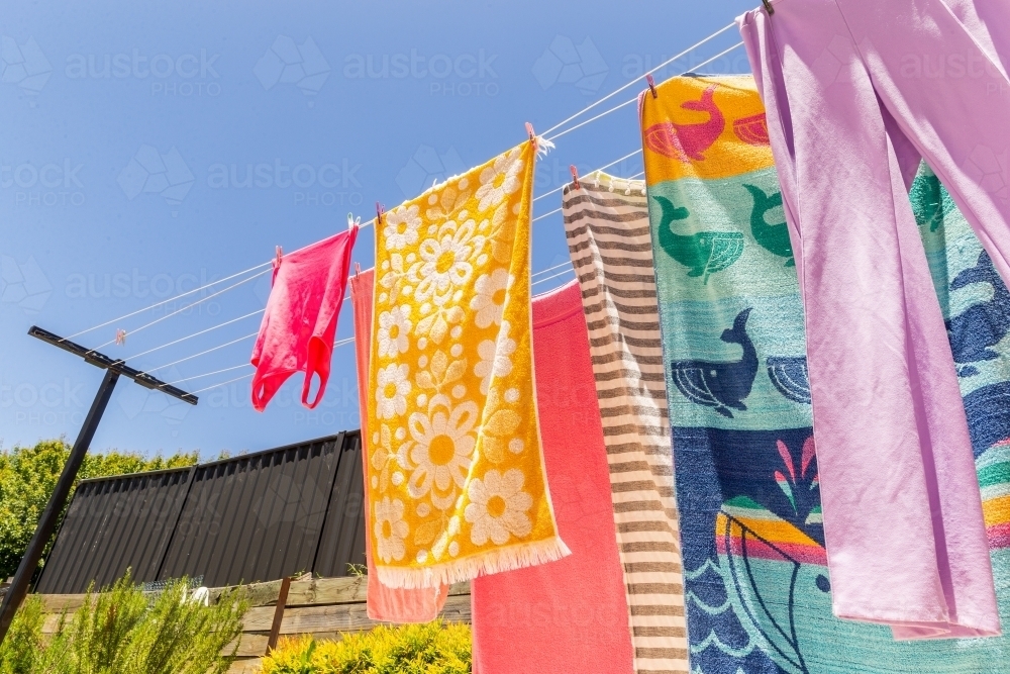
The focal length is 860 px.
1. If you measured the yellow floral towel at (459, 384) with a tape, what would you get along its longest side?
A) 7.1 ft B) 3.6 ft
B) 3.6 ft
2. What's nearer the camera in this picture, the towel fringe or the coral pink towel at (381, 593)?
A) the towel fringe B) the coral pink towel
A) the towel fringe
